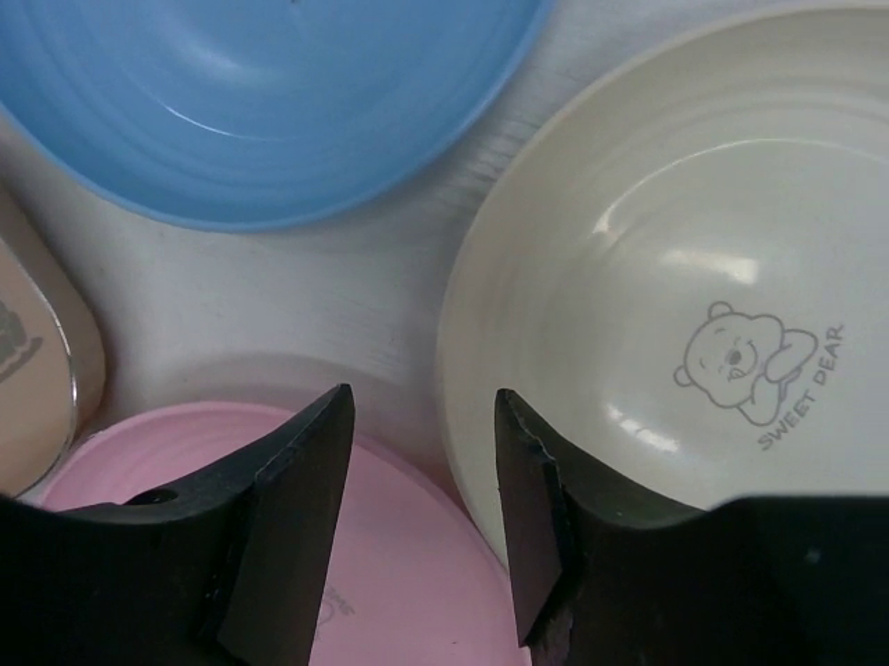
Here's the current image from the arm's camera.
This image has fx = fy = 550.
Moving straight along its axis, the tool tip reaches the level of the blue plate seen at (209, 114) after 9.2cm.
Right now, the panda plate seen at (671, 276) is 9.1cm from the gripper tips.
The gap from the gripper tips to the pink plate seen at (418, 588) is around 10.0cm.
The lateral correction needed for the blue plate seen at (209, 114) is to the left.
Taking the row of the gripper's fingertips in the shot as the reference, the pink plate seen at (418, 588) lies below it.
